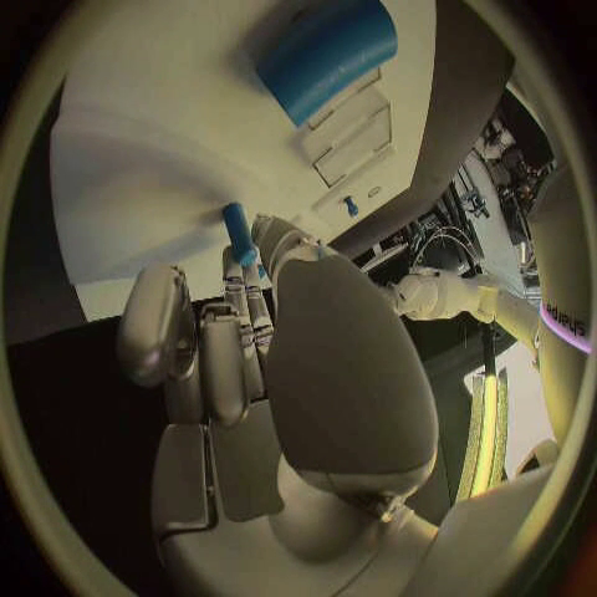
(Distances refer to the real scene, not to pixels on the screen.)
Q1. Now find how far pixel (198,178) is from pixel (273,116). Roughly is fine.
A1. Around 2 inches

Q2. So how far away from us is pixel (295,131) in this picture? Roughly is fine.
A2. Around 4 inches

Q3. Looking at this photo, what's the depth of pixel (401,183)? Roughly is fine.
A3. Around 9 inches

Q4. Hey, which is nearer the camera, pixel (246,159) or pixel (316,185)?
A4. Pixel (246,159)

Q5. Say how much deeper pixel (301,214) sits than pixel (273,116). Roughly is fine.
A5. Around 5 inches

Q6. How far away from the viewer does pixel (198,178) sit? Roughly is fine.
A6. Around 3 inches

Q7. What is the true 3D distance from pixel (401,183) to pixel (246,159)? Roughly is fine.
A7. Around 10 inches

